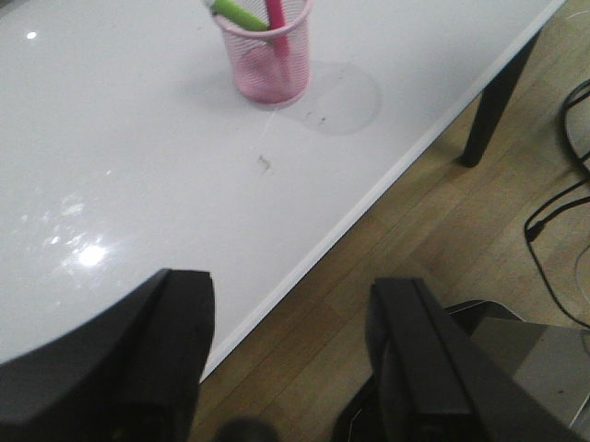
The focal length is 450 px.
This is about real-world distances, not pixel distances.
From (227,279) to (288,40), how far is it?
21.0 centimetres

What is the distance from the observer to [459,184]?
4.160ft

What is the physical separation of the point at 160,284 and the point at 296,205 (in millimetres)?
306

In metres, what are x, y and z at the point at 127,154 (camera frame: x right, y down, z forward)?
(-0.163, -0.045, 0.440)

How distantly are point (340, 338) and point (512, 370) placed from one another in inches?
18.91

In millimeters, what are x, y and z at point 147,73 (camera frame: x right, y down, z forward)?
(-157, -135, 483)

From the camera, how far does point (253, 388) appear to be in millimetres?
1068

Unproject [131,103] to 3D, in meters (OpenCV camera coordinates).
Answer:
(-0.168, -0.099, 0.466)

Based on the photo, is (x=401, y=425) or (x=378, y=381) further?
(x=378, y=381)

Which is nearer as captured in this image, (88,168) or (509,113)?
(88,168)

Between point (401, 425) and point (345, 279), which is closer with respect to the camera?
point (401, 425)

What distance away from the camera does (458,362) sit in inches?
3.18

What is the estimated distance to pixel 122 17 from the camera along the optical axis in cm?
51.9

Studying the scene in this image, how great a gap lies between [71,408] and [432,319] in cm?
6.7

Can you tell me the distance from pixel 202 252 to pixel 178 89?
183mm

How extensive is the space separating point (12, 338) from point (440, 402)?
15.59 inches

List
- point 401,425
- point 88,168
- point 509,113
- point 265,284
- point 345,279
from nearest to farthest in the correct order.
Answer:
point 401,425 < point 265,284 < point 88,168 < point 345,279 < point 509,113

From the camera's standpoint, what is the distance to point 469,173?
1280 mm

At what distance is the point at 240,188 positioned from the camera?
418mm

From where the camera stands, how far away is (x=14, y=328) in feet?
1.22

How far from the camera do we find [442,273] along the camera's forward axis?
1164mm

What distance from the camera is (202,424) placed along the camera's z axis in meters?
1.04

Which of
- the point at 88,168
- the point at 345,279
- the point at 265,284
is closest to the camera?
the point at 265,284
